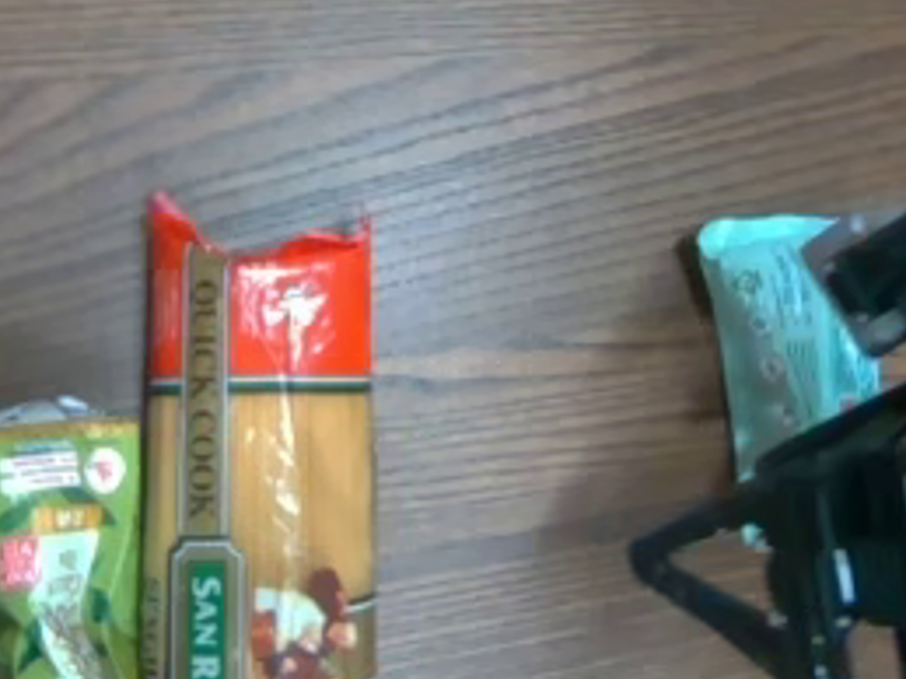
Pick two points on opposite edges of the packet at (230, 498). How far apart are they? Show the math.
Actual span ≈ 7.5 cm
Opposite edges: (148, 498), (372, 498)
Span in pixels = 372 - 148 = 224 px
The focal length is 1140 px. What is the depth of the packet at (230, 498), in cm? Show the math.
Distance = focal length × actual span / span in pixels = 1140 × 7.5 / 224 = 38.2 cm
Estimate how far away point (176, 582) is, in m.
0.367
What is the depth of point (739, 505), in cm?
32.4
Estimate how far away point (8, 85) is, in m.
0.422
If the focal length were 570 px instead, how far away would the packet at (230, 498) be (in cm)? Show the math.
Distance = focal length × actual span / span in pixels = 570 × 7.5 / 224 = 19.1 cm
